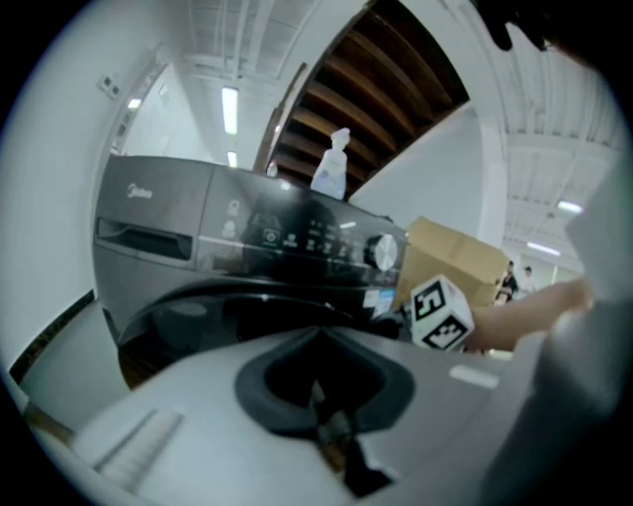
- Which of the two, pixel column 449, row 189 or pixel column 182, row 210, is further from the camera?
= pixel column 449, row 189
- Which of the two, pixel column 185, row 233 or pixel column 252, row 142, is further from the camera?
= pixel column 252, row 142
- Which of the two, pixel column 372, row 289 or pixel column 326, row 274, is further from the camera?
= pixel column 372, row 289
